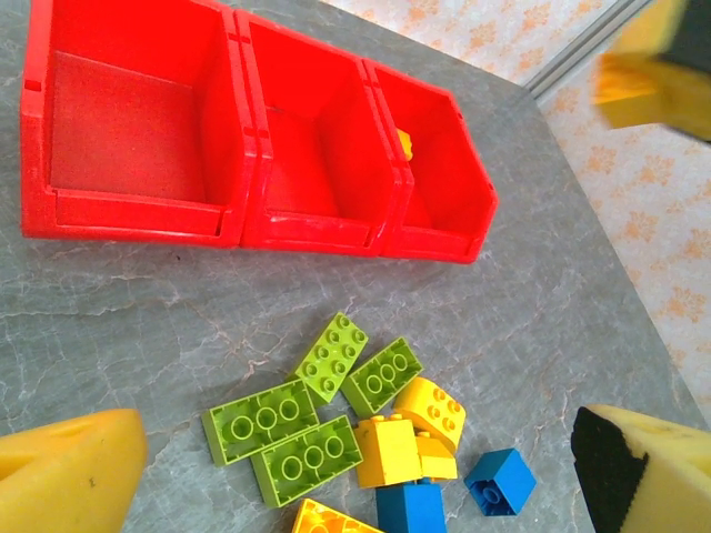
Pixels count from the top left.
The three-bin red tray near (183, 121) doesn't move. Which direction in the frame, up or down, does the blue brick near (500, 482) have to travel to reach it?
up
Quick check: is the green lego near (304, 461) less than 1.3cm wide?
no
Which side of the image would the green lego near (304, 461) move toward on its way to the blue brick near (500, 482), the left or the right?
right
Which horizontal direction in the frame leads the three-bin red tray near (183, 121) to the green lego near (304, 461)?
right
